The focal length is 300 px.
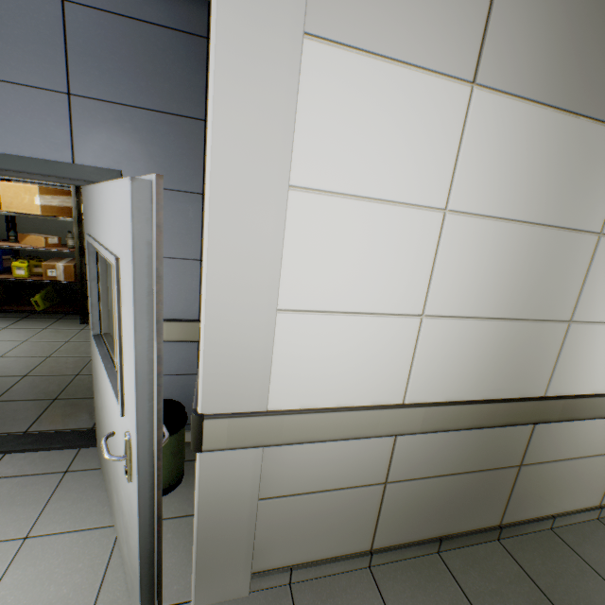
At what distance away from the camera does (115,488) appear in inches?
67.1

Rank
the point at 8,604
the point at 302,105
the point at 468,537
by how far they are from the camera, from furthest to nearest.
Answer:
the point at 468,537 → the point at 8,604 → the point at 302,105

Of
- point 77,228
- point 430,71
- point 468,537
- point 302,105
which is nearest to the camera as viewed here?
point 302,105

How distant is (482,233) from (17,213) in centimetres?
590

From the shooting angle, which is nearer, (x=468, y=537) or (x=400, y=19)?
(x=400, y=19)

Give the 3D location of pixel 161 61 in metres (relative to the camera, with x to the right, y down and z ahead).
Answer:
(-0.92, -1.56, 1.96)

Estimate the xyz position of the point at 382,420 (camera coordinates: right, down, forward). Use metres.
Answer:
(0.40, 0.59, 1.53)

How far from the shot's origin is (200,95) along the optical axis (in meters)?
2.06

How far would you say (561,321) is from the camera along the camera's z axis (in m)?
1.74

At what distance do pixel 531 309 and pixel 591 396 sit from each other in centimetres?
83

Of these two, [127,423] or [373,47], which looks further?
[127,423]

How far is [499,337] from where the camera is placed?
1652 mm

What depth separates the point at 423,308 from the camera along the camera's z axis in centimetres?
148

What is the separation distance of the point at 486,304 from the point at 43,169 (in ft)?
9.09

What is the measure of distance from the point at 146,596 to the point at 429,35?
260cm

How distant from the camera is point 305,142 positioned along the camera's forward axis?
114 centimetres

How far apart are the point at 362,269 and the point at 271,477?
1.12m

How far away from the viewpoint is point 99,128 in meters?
1.97

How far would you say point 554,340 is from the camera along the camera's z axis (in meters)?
1.77

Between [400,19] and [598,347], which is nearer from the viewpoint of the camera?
[400,19]

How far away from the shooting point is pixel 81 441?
2521mm

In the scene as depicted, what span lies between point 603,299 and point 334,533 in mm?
2080

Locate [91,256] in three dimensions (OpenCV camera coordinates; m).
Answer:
(-1.30, -0.28, 1.85)
